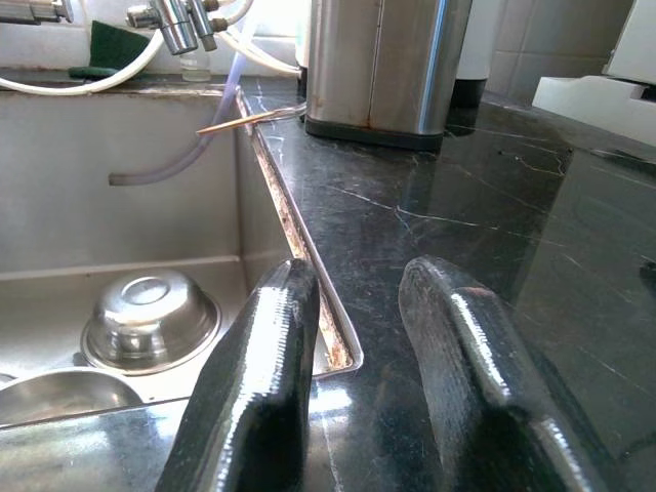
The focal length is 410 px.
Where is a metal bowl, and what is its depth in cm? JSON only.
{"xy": [154, 320], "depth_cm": 43.2}
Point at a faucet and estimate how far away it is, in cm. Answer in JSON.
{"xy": [176, 17], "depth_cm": 30.7}
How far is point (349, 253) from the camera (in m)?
0.17
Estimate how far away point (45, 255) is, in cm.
50.6
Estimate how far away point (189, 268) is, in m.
0.54
